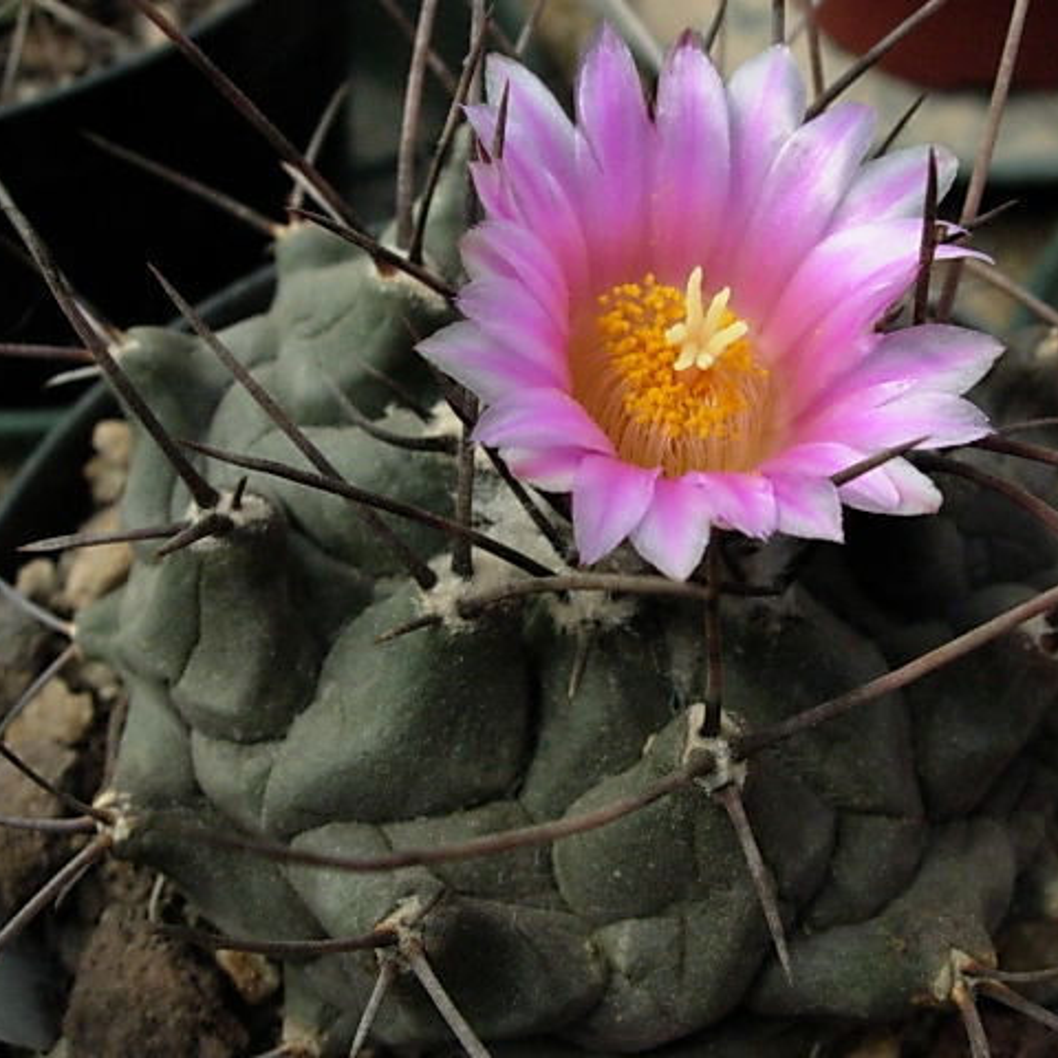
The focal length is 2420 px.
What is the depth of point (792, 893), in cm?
16.2
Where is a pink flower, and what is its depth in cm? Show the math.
Location: (699, 305)
Edge pixels: (474, 106), (929, 512)
Apparent span = √((929 − 474)² + (512 − 106)²) = 610 px
Actual span ≈ 3.8 cm
Distance from the camera = focal length × actual span ÷ apparent span = 2420 × 3.8 ÷ 610 = 15.1 cm
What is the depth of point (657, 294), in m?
0.159
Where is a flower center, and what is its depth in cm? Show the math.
Location: (673, 378)
Edge pixels: (598, 303), (759, 461)
Apparent span = √((759 − 598)² + (461 − 303)²) = 226 px
Actual span ≈ 1.5 cm
Distance from the camera = focal length × actual span ÷ apparent span = 2420 × 1.5 ÷ 226 = 16.1 cm
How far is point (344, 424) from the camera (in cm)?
17.5
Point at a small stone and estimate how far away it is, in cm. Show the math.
Location: (7, 799)
Edge pixels: (1, 900), (23, 746)
Apparent span = √((23 − 1)² + (900 − 746)²) = 156 px
Actual span ≈ 1.2 cm
Distance from the camera = focal length × actual span ÷ apparent span = 2420 × 1.2 ÷ 156 = 18.6 cm
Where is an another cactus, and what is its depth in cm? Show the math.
Location: (563, 730)
Edge pixels: (95, 607), (1021, 862)
Apparent span = √((1021 − 95)² + (862 − 607)²) = 960 px
Actual span ≈ 6.5 cm
Distance from the camera = focal length × actual span ÷ apparent span = 2420 × 6.5 ÷ 960 = 16.4 cm
